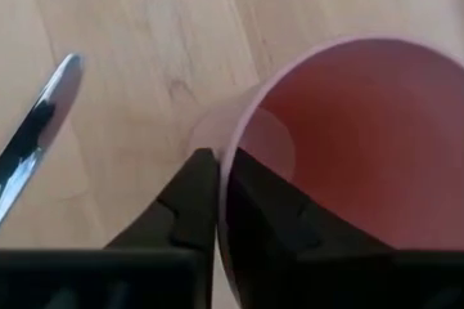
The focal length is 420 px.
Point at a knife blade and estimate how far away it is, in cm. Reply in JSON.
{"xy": [13, 168], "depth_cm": 18.0}
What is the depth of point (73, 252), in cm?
3.5
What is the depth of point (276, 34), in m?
0.218
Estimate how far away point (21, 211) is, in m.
0.181
